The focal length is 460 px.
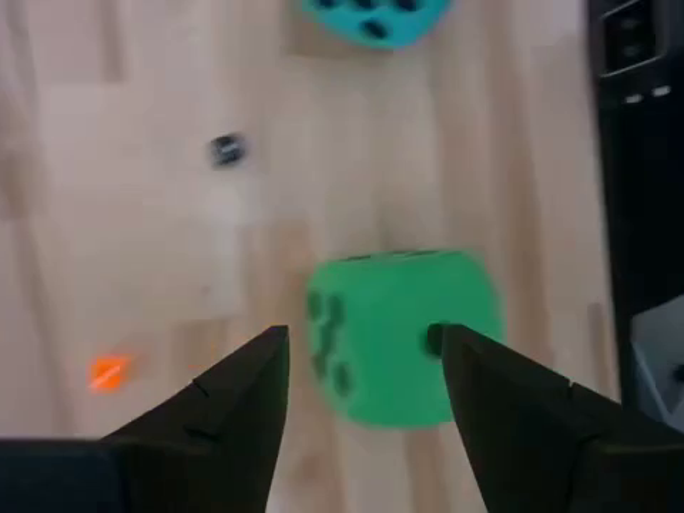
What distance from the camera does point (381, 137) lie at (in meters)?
0.285

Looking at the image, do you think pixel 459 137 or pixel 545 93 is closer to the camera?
pixel 459 137

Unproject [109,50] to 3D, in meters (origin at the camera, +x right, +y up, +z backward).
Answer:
(-0.118, 0.105, -0.230)

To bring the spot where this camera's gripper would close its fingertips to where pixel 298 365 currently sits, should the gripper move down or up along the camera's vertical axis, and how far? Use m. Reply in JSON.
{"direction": "down", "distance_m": 0.043}

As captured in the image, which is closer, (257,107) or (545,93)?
(257,107)

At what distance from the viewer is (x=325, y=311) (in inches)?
9.17

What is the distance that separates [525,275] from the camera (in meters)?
0.325

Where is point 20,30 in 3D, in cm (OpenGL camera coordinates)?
(-15.5, 10.9, -21.6)

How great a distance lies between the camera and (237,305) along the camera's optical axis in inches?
10.03

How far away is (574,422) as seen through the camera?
0.206 ft

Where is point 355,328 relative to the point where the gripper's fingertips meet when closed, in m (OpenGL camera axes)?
(-0.001, -0.012, -0.095)

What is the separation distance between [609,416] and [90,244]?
0.233 m

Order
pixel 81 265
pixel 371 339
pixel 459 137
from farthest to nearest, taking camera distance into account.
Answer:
pixel 459 137
pixel 81 265
pixel 371 339

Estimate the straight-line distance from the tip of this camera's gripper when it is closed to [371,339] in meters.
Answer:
0.093

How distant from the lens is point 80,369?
22.7 centimetres

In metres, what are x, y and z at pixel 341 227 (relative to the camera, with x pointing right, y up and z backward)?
(-0.001, 0.017, -0.276)

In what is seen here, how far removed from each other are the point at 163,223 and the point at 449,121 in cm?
18.8

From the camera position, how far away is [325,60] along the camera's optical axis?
27.1 centimetres

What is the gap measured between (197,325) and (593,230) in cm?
28.9

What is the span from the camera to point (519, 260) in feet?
1.061

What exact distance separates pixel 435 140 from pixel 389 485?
0.727ft

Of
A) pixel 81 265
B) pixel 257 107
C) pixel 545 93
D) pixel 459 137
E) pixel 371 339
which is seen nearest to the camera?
pixel 371 339

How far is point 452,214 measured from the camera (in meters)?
0.303

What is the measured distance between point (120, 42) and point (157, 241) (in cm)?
10.3

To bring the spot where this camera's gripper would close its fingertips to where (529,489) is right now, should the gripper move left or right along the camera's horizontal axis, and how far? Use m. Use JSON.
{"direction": "right", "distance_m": 0.022}

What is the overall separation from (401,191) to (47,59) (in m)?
0.202
